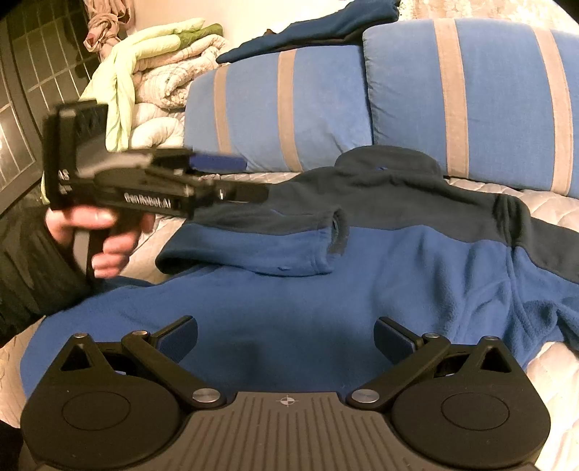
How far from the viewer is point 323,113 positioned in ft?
1.711

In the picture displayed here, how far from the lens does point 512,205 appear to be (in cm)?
28.1

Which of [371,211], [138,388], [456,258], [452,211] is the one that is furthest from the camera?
[371,211]

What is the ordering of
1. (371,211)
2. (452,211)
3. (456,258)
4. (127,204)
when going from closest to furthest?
(127,204), (456,258), (452,211), (371,211)

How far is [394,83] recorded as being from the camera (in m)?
0.409

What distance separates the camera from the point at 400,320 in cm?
25.0

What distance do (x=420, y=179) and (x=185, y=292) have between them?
0.388 metres

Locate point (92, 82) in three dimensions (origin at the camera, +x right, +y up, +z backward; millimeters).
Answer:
(-579, 500, -518)

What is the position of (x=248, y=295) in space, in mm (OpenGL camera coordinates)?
(-50, -53, -336)

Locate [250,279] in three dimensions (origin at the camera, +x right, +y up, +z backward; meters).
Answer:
(-0.051, -0.035, -0.360)

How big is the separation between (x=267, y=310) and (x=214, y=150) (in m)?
0.568

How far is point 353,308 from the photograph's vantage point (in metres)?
0.283

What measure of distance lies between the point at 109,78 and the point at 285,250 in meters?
0.707

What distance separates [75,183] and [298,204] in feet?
1.182

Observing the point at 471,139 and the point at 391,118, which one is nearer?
the point at 471,139

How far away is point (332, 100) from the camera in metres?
0.504

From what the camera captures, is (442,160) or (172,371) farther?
(442,160)

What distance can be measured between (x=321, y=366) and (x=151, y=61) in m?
0.977

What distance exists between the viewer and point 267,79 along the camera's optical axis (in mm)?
553

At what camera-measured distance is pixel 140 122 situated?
67.9 cm

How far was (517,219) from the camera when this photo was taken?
26.9 cm

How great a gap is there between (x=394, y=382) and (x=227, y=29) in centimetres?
125.4

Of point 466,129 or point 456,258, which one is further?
point 466,129
